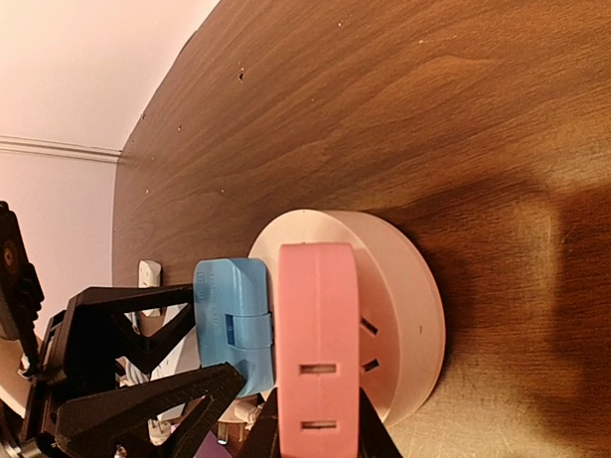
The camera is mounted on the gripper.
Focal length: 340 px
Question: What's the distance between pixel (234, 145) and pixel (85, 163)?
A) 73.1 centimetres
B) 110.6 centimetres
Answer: A

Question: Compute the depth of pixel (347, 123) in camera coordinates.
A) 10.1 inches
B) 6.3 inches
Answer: B

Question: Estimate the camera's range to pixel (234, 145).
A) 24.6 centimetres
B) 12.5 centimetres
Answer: A

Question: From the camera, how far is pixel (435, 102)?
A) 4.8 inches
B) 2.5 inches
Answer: A

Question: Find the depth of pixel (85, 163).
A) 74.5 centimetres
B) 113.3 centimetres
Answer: A

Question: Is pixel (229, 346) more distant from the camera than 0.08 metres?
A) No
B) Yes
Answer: B

